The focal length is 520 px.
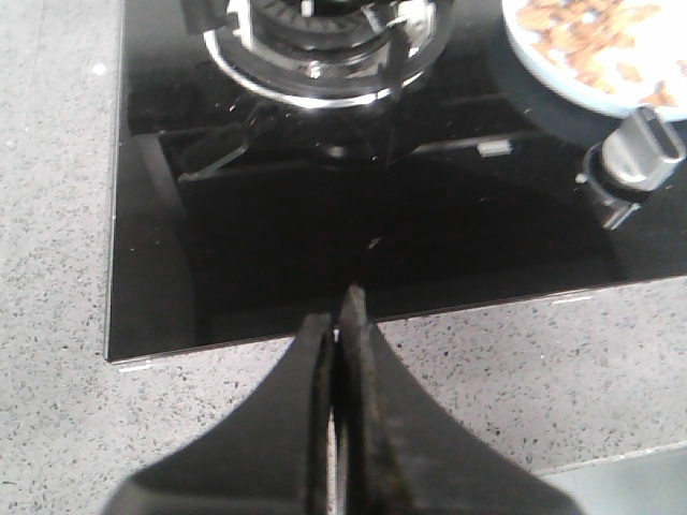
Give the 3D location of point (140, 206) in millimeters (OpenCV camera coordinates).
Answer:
(-123, -16, 317)

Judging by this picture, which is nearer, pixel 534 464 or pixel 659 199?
pixel 534 464

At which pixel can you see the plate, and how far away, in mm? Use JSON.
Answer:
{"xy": [558, 64], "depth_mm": 369}

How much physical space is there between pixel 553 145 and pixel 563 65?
63mm

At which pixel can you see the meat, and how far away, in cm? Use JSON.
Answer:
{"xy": [585, 32], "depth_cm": 39.0}

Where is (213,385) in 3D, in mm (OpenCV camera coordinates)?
(-66, 76, 265)

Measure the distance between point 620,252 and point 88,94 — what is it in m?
0.358

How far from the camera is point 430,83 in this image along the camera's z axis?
37.8 centimetres

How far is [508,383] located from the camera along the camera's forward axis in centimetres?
27.1

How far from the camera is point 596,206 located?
32.6 centimetres

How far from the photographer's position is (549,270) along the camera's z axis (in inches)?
11.90

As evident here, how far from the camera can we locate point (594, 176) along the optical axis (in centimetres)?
33.5

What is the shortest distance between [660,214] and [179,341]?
0.291 meters

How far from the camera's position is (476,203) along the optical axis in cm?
32.5

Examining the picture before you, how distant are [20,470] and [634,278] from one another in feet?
1.083

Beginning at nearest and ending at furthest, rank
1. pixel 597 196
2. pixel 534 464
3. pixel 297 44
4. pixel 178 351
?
pixel 534 464 < pixel 178 351 < pixel 597 196 < pixel 297 44

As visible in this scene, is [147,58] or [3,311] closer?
[3,311]

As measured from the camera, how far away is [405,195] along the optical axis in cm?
32.6

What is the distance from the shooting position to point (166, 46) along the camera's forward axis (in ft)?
1.277
